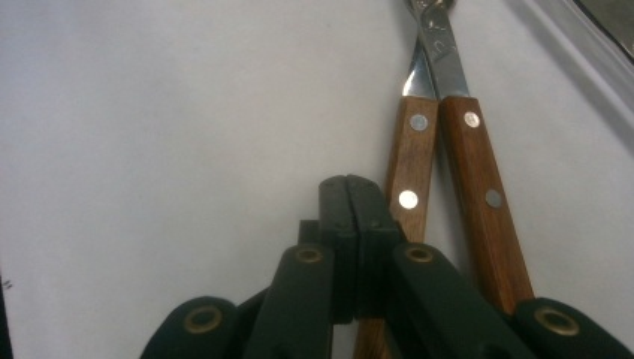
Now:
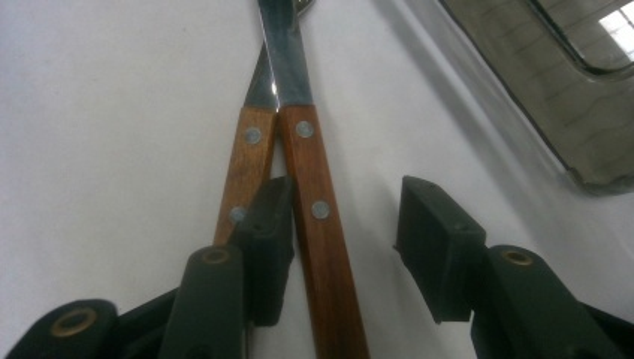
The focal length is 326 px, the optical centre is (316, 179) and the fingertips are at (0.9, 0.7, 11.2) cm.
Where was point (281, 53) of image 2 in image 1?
[438, 48]
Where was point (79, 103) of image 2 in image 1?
[227, 89]
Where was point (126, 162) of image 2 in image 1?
[276, 147]
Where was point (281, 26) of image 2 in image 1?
[435, 23]
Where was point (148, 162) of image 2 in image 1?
[299, 147]
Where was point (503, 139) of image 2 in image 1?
out of view
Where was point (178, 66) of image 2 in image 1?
[325, 58]
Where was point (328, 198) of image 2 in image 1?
[498, 187]
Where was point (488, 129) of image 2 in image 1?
out of view
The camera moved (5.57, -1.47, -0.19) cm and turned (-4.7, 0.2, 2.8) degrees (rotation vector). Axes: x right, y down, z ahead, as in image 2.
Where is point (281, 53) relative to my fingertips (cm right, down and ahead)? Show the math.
Same point in image 1: (438, 48)
Lens distortion: small
Corrected for the turn = (438, 48) rotated by (4.7, -0.2, -2.8) degrees = (434, 10)
Shift in x = 434 − 281 = 153 px
Pixels from centre = 434 − 316 = 118 px
Depth = (focal length × move right − pixels from centre × move ahead) / shift = (326 × 5.57 − 118 × (-0.19)) / 153 = (1815.82 − (-22.42)) / 153 = 1838.24 / 153 = 12.0 cm
Right of the camera = (x − centre x) × depth / focal length = (281 − 316) × 12.0 / 326 = -1.3 cm
Down from the camera = (y − centre y) × depth / focal length = (53 − 179) × 12.0 / 326 = -4.6 cm
Offset = (right, down, depth) − fingertips = (-1.3, -4.6, 12.0) − (0.9, 0.7, 11.2) = (-2.2, -5.3, 0.8) cm
Would the fingertips close on that exact spot? no
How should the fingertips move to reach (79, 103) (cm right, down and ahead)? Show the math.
Same point in image 1: (227, 89)
Lens distortion: small
Corrected for the turn = (227, 89) rotated by (4.7, -0.2, -2.8) degrees = (218, 64)
Shift in x = 218 − 79 = 139 px
Pixels from centre = 218 − 316 = -98 px
Depth = (focal length × move right − pixels from centre × move ahead) / shift = (326 × 5.57 − (-98) × (-0.19)) / 139 = (1815.82 − 18.62) / 139 = 1797.2 / 139 = 12.9 cm
Right of the camera = (x − centre x) × depth / focal length = (79 − 316) × 12.9 / 326 = -9.4 cm
Down from the camera = (y − centre y) × depth / focal length = (103 − 179) × 12.9 / 326 = -3.0 cm
Offset = (right, down, depth) − fingertips = (-9.4, -3.0, 12.9) − (0.9, 0.7, 11.2) = (-10.3, -3.7, 1.7) cm
Would the fingertips close on that exact spot? no
